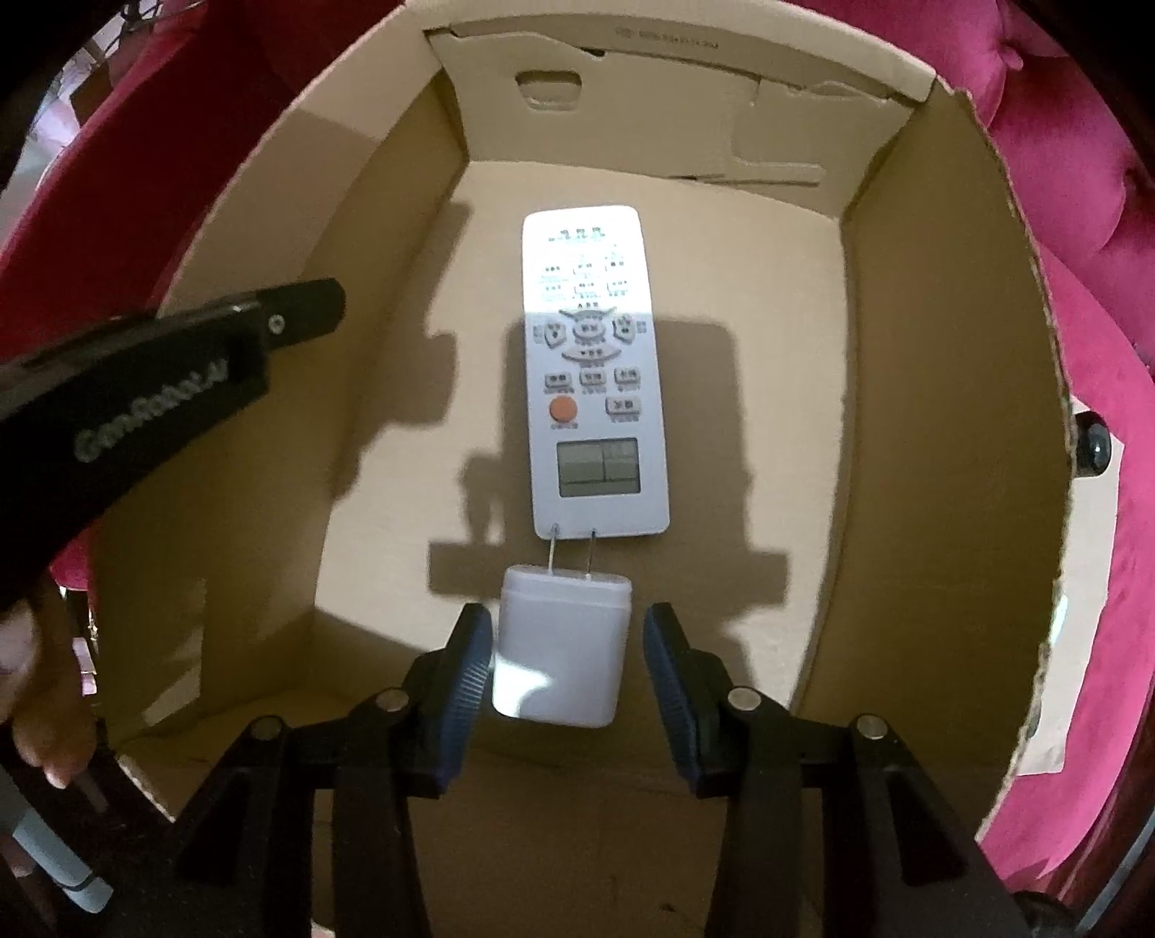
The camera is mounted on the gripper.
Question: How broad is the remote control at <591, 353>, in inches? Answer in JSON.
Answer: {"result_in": 2}

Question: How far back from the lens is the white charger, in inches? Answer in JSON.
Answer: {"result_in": 5}

